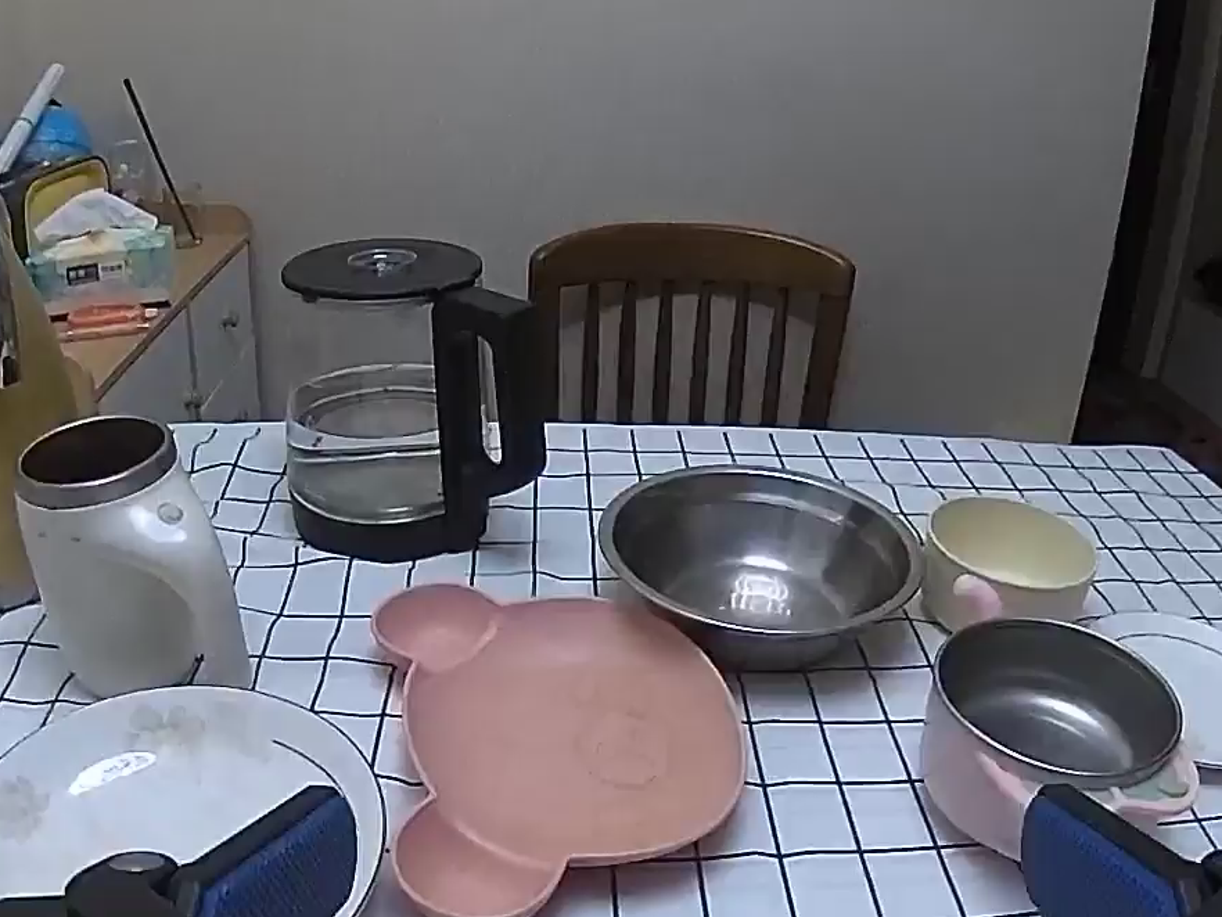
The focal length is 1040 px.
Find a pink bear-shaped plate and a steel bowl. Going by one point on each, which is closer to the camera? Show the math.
Pink bear-shaped plate: pixel (575, 733), depth ≈ 52.0 cm
Steel bowl: pixel (768, 564), depth ≈ 66.9 cm
Depths: 52.0 < 66.9
Answer: pink bear-shaped plate
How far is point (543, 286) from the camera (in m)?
1.339
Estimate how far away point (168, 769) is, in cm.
45.9
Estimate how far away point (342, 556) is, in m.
0.642
